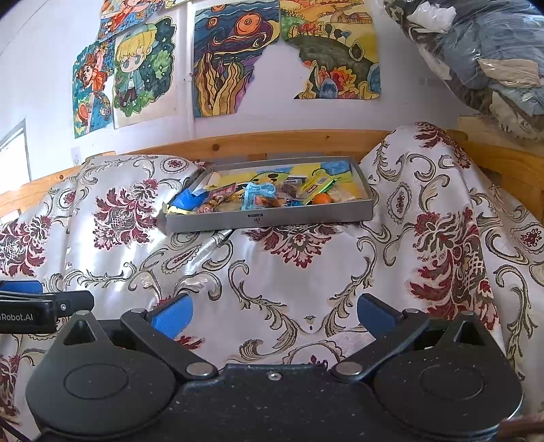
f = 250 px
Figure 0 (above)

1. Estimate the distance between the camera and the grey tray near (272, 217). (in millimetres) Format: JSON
{"result_mm": 394}
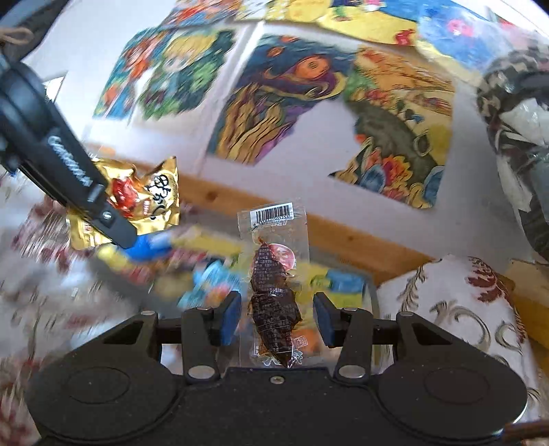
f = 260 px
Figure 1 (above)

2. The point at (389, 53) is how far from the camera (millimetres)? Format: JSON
{"result_mm": 465}
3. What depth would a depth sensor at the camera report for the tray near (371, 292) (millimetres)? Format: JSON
{"result_mm": 371}
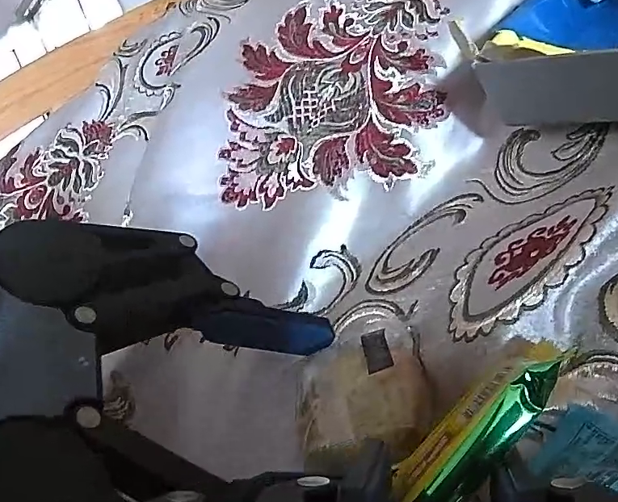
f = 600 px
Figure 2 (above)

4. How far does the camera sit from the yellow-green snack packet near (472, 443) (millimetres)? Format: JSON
{"result_mm": 114}
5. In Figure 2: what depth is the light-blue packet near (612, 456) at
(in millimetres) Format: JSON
{"result_mm": 110}
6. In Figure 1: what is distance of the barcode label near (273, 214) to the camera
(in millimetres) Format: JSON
{"result_mm": 182}
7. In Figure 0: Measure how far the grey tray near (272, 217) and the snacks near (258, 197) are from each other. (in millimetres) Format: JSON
{"result_mm": 56}
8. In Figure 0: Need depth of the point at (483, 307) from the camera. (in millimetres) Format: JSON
{"result_mm": 156}
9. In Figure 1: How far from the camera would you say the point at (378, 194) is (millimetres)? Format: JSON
{"result_mm": 501}
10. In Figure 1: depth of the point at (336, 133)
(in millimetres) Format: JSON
{"result_mm": 511}
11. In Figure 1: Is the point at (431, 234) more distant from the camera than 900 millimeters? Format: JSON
{"result": false}
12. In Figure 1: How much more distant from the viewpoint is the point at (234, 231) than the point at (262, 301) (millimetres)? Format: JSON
{"result_mm": 352}
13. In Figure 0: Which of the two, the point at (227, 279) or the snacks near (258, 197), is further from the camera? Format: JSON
{"result": "snacks near (258, 197)"}
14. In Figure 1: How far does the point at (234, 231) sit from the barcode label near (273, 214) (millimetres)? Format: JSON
{"result_mm": 319}
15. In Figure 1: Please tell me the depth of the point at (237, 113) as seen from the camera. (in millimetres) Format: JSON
{"result_mm": 551}
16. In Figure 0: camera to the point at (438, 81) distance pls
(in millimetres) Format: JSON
{"result_mm": 515}
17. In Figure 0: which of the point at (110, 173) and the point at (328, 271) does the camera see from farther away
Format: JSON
{"result": "point at (110, 173)"}
